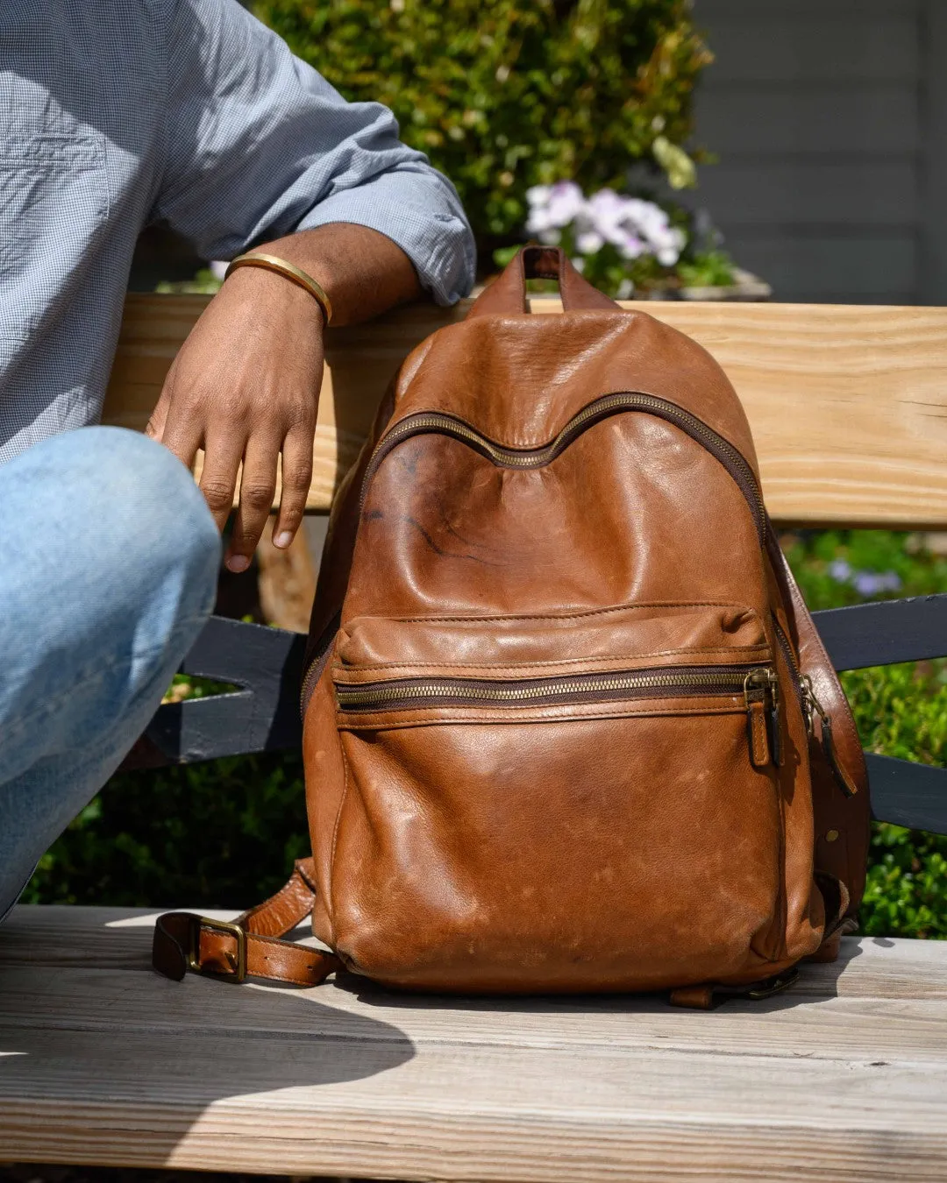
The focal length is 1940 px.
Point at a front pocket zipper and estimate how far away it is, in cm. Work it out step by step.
Location: (587, 690)
Opposite edges: (335, 686), (775, 700)
Span in pixels = sqrt((775 - 335)^2 + (700 - 686)^2) = 440 px
Actual span ≈ 24.4 cm
Depth = focal length * actual span / span in pixels = 1940 * 24.4 / 440 = 107.6 cm
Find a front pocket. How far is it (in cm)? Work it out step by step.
Location: (558, 800)
Opposite edges: (342, 818), (772, 782)
Span in pixels = sqrt((772 - 342)^2 + (818 - 782)^2) = 432 px
Actual span ≈ 23.7 cm
Depth = focal length * actual span / span in pixels = 1940 * 23.7 / 432 = 106.4 cm
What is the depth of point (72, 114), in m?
1.192
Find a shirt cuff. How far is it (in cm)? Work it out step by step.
Location: (409, 226)
Opposite edges: (338, 191), (473, 264)
Span in pixels = sqrt((473 - 338)^2 + (264 - 191)^2) = 153 px
Actual span ≈ 10.1 cm
Depth = focal length * actual span / span in pixels = 1940 * 10.1 / 153 = 128.1 cm
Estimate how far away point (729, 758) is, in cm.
106.5
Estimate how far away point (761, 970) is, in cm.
109.8
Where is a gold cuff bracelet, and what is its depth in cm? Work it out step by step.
Location: (287, 274)
Opposite edges: (238, 254), (331, 301)
Span in pixels = sqrt((331 - 238)^2 + (301 - 254)^2) = 104 px
Actual span ≈ 6.4 cm
Depth = focal length * actual span / span in pixels = 1940 * 6.4 / 104 = 119.4 cm
